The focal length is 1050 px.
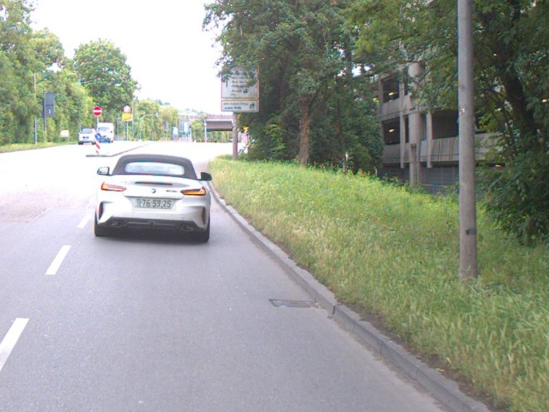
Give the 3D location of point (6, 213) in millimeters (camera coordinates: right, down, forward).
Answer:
(-5265, 158, 20283)

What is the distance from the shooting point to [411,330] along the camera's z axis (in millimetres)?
8291

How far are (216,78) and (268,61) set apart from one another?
2850 millimetres

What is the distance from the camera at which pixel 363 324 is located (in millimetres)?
9319

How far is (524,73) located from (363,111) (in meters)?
53.0

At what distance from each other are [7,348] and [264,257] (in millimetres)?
7301

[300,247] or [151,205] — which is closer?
[300,247]

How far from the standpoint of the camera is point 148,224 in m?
15.6

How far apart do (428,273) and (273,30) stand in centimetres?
3879

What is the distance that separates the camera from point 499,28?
15911 millimetres

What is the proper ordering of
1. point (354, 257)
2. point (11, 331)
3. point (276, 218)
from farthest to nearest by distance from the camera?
1. point (276, 218)
2. point (354, 257)
3. point (11, 331)

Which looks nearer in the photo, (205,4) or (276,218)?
(276,218)

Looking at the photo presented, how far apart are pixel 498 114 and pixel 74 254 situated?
7.51 m

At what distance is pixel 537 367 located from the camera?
20.2ft

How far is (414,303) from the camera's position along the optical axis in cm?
878

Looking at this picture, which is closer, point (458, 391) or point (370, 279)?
point (458, 391)

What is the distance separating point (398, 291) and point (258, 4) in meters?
36.0

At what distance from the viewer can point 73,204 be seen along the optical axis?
78.1 ft

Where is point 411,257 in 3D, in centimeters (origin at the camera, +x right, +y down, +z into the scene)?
(158, 56, 1249)

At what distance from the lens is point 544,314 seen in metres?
7.19

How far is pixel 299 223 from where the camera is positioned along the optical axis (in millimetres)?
17918

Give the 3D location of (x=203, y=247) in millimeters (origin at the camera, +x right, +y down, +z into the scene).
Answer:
(-1068, 601, 15935)

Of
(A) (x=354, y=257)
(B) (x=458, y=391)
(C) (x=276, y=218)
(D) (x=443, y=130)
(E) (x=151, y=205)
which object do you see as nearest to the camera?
(B) (x=458, y=391)
